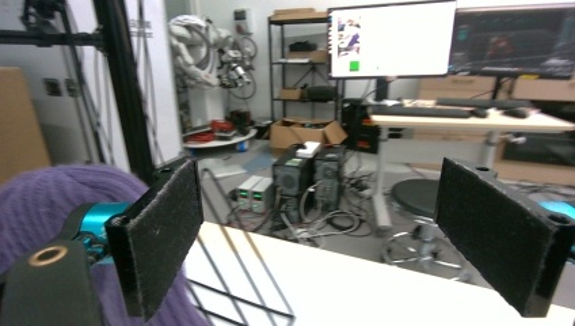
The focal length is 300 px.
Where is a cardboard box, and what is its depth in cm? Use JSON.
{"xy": [294, 131], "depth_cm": 263.0}
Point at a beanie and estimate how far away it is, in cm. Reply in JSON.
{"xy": [46, 192], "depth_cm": 14.8}
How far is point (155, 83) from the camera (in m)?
2.088
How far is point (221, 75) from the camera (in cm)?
288.5
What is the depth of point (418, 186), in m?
1.193
